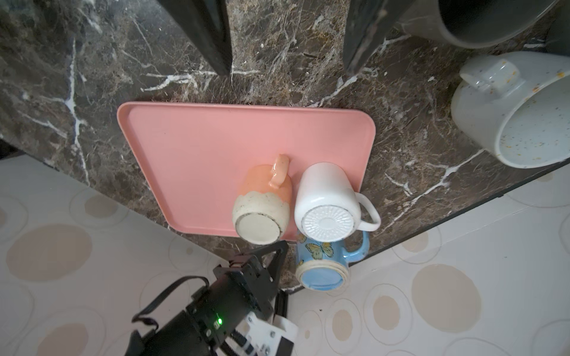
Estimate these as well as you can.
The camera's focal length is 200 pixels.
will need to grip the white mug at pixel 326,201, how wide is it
93 mm.

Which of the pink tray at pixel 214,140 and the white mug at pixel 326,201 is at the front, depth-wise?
The white mug.

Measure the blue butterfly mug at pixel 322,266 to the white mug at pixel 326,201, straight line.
97 mm.

